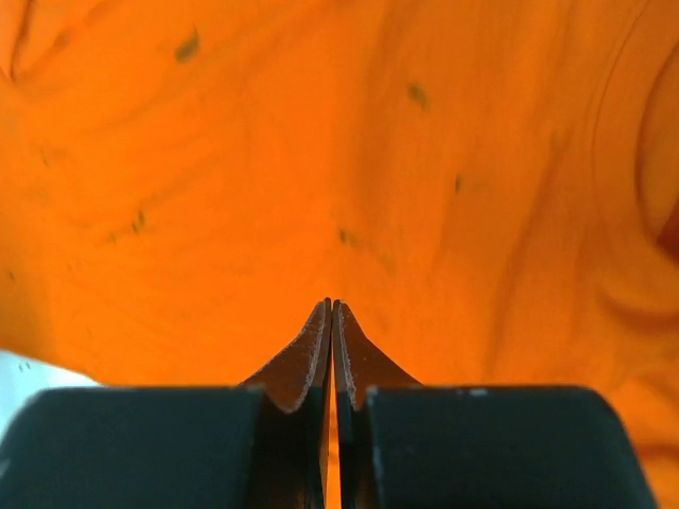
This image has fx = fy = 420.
[request] distance camera pixel 525,288
[reply] 19.9 centimetres
[request] How far is pixel 261,117 from where the picture was taken?
[reply] 23.4 centimetres
[request] Say which is more distant from the camera: pixel 24,150 or pixel 240,180.
[reply] pixel 24,150
[request] Between pixel 557,145 and pixel 149,194, what's closest to the camera?
[reply] pixel 557,145
[request] How far away from the viewer does pixel 489,490 sit?
[reply] 2.9 centimetres
